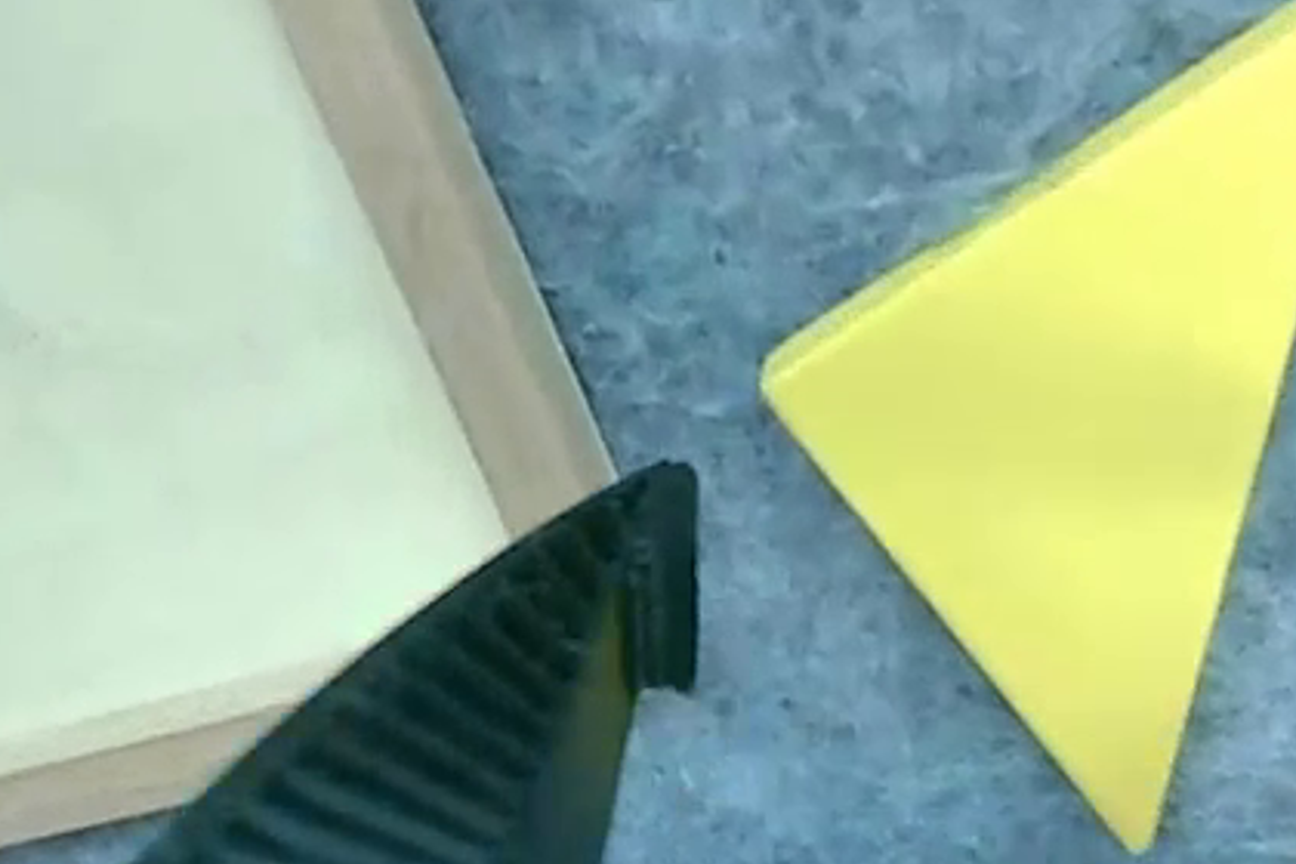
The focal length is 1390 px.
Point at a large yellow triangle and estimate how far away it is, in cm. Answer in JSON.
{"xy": [1041, 405], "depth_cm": 13.3}
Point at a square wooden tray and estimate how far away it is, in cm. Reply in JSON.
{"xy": [165, 365], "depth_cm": 14.9}
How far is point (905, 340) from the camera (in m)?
0.13
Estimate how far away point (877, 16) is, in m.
0.13
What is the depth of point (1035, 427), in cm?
13.4
